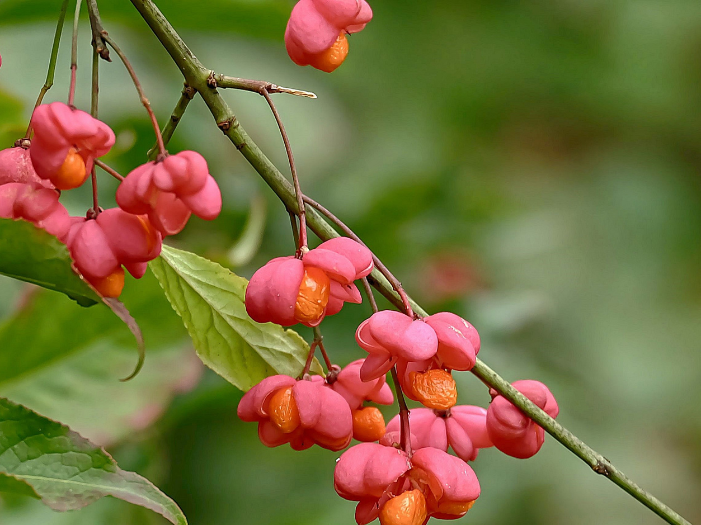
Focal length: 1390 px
- How far do you reckon the pink fruit seen at 403,479 is from the glossy pink capsule seen at 297,414 in centimeters? Return JSON.
- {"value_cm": 1.2}
- Tell me how far into the scene the glossy pink capsule seen at 297,414 sits, measured from the camera. Use centimeters. Return JSON.
- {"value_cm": 13.6}
- Along the viewing direction, how far away is the cluster of pink fruit seen at 340,398 in centimeters? Return JSON.
- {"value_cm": 13.7}
